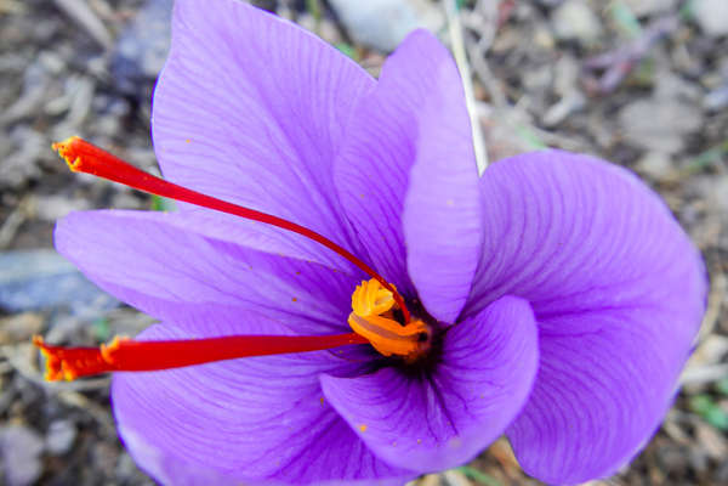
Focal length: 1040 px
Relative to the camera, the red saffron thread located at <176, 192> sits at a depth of 8 centimeters.
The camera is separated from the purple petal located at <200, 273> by 8 centimeters.
